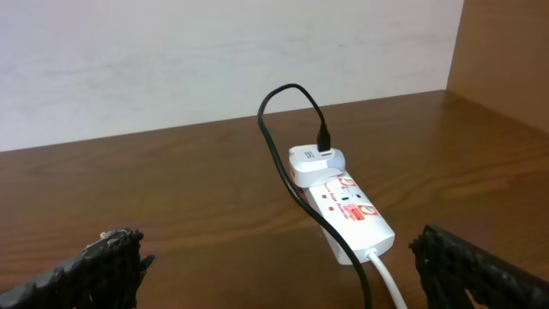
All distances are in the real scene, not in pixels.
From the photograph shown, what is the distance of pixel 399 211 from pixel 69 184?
49.5 cm

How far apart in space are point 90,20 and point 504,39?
0.74m

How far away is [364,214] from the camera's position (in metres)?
0.30

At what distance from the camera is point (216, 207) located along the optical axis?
1.205ft

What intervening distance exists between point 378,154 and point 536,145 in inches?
9.46

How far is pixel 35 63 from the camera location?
0.49 metres

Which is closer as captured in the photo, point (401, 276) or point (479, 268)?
point (479, 268)

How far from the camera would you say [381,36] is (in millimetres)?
590

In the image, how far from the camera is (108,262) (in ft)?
0.26

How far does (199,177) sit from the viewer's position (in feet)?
1.41

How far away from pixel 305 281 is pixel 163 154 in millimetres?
354

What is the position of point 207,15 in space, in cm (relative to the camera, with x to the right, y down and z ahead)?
(-11.9, -25.4, 51.0)

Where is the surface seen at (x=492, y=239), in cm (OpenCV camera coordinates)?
(23.0, 8.9, 28.6)

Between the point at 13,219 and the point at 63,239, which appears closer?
the point at 63,239

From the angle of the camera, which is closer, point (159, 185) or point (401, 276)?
point (401, 276)

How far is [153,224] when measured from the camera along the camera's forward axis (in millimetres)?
351

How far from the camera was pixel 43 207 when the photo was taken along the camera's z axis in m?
0.40

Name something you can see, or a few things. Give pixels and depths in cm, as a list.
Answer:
- white socket strip (352, 210): 31.0 cm
- wooden side wall (506, 60): 51.0 cm
